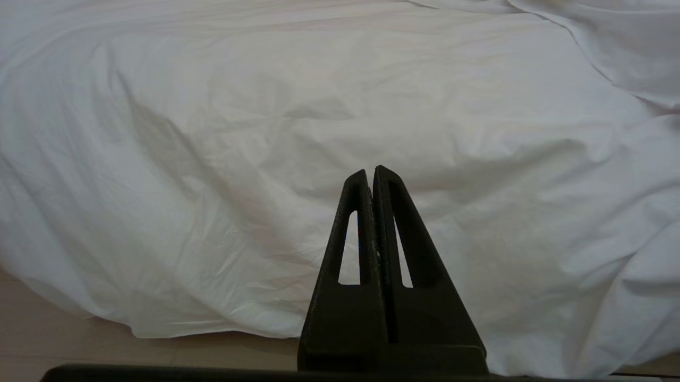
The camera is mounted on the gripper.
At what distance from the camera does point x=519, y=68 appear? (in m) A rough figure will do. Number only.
0.40
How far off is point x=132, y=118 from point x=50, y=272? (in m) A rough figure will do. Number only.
0.30
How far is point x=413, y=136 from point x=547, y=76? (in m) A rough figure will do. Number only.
0.16
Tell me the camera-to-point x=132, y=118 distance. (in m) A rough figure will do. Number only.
0.46
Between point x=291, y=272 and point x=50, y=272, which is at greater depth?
point x=50, y=272
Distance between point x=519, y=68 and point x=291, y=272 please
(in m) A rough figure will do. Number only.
0.37
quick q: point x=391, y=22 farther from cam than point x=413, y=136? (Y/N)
Y
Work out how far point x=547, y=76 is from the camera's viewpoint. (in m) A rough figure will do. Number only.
0.38
